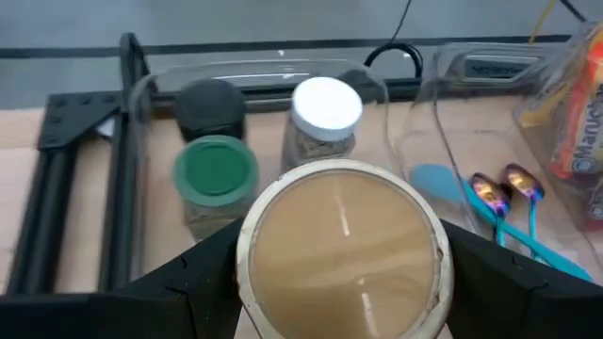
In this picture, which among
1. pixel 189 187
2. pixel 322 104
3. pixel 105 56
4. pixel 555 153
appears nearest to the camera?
pixel 189 187

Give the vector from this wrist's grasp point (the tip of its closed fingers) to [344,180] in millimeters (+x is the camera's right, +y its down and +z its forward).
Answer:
(2, -17, -18)

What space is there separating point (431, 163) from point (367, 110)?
3.56 inches

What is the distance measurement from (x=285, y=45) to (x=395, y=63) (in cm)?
58.4

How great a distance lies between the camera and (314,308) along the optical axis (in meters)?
0.076

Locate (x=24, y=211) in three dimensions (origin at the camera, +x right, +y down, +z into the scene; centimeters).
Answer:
(-21.1, 2.9, 22.8)

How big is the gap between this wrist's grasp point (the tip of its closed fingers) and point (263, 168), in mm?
191

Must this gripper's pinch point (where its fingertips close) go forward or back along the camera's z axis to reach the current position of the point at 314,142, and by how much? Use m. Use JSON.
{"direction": "forward", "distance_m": 0.087}

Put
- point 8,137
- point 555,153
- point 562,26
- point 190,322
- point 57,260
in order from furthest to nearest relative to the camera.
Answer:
1. point 562,26
2. point 555,153
3. point 8,137
4. point 57,260
5. point 190,322

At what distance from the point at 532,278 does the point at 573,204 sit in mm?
338

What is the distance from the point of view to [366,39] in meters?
1.679

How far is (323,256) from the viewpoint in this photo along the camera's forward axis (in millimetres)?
82

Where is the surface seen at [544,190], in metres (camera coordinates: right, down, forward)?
(0.242, 0.018, 0.304)

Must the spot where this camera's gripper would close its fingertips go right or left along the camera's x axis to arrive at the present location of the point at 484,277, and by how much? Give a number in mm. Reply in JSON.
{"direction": "right", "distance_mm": 32}

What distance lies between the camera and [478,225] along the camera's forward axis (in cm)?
28.5

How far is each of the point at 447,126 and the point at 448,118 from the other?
0.014 m

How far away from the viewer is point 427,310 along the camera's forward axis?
0.076 m

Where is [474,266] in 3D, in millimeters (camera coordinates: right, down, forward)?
(42, 23, 74)

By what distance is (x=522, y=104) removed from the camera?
14.88 inches

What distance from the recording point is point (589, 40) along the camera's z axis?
286 mm

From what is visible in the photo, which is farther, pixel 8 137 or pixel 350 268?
pixel 8 137

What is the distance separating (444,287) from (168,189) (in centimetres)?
24.7

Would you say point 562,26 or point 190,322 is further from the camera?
point 562,26

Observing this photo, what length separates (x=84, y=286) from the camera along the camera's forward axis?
0.724 feet

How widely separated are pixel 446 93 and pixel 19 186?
1.438 feet

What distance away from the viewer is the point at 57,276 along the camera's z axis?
0.220 metres
